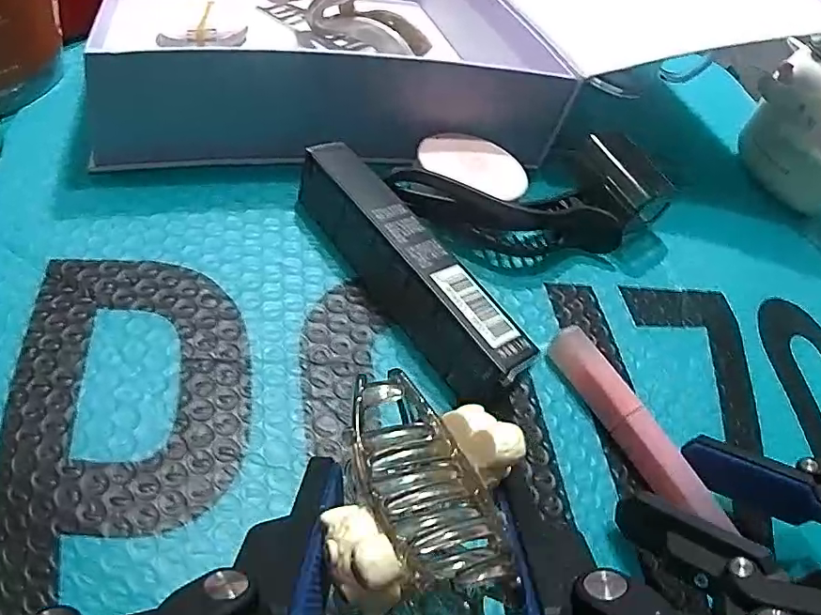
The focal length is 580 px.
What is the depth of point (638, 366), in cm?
22.2
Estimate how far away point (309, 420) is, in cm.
17.3
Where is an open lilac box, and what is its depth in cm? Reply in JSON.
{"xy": [318, 104], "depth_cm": 22.7}
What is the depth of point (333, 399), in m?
0.180
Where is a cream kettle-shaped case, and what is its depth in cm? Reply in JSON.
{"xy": [816, 132], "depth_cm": 30.7}
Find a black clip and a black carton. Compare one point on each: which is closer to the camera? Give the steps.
Black clip: pixel (506, 217), depth ≈ 22.4 cm
Black carton: pixel (412, 264), depth ≈ 19.0 cm
Compare the depths: 19.0 < 22.4
Answer: black carton
